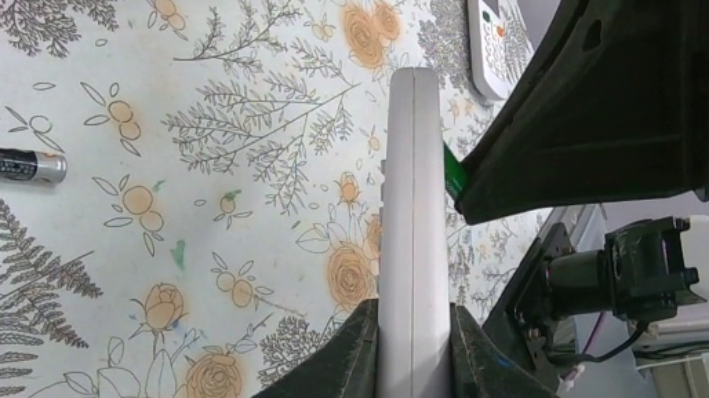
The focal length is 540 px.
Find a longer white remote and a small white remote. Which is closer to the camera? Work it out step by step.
Longer white remote: pixel (414, 384), depth ≈ 10.7 cm
Small white remote: pixel (484, 15), depth ≈ 50.9 cm
Compare the depths: 10.7 < 50.9
Closer: longer white remote
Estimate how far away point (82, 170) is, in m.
0.200
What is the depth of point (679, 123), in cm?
16.6
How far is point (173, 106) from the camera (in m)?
0.237
